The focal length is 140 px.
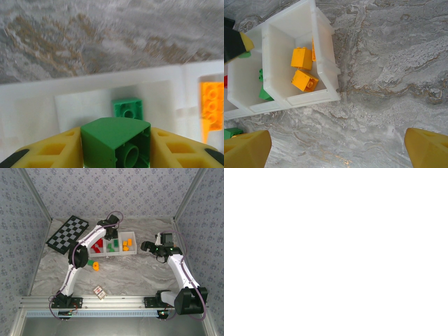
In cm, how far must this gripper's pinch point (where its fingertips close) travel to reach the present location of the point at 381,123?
15.9

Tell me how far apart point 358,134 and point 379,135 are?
0.124 ft

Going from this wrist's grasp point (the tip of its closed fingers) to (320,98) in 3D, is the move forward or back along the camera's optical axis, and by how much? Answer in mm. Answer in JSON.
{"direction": "forward", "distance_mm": 151}

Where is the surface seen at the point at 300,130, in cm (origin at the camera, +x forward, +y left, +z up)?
(30.1, 7.9, -10.4)

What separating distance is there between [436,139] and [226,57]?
282mm

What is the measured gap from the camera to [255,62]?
0.368 m

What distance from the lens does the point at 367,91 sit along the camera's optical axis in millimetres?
247

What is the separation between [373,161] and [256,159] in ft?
0.669

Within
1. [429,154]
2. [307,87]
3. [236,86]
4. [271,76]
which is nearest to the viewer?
[429,154]

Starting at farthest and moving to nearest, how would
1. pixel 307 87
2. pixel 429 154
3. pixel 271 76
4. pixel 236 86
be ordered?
pixel 236 86, pixel 307 87, pixel 271 76, pixel 429 154

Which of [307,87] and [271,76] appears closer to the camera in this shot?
[271,76]

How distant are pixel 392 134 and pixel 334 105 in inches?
4.59

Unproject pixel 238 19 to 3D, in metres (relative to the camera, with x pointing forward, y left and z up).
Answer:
(0.473, 0.341, 0.224)

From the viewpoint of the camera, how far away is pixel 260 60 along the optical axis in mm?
379

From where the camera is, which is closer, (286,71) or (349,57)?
(349,57)

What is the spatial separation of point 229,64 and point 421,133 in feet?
1.270

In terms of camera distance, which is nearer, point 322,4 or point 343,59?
point 343,59

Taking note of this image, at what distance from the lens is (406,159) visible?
0.681 feet

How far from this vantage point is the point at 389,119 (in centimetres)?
22.5

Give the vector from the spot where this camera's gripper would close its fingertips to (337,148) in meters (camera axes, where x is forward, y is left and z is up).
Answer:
(0.166, -0.002, -0.087)

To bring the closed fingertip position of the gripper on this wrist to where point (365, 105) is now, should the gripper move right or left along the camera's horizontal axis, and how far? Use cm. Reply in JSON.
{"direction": "right", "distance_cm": 5.2}

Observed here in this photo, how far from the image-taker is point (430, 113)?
20.2 cm

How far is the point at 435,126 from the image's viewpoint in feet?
0.647

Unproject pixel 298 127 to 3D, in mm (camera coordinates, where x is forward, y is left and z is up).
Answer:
(305, 85, -97)

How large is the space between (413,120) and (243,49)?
309 mm

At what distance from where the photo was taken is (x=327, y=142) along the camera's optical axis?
0.883 feet

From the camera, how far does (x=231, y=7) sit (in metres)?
0.507
